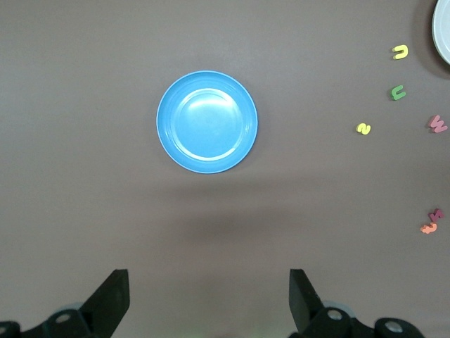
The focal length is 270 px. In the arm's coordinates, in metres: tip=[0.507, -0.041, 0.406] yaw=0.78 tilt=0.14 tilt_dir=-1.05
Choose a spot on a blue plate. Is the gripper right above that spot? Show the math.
Blue plate: pixel (207, 121)
Spot straight below the gripper: (229, 159)
Error right in the image: about -0.041 m
Error up in the image: about 0.075 m
Image right, in the arm's axes = (cos(yaw), sin(yaw)) = (cos(0.78), sin(0.78)) = (0.711, 0.703)
Image up, in the arm's axes = (-sin(yaw), cos(yaw)) = (-0.703, 0.711)
Move = error right * image right + error up * image up = -0.041 * (0.711, 0.703) + 0.075 * (-0.703, 0.711) = (-0.082, 0.025) m
Goal = tip + move = (0.507, -0.041) + (-0.082, 0.025) = (0.425, -0.016) m
Distance to move = sqrt((-0.082)^2 + 0.025^2) = 0.086 m
Lined up (within 0.02 m)? 0.086 >= 0.02, so no
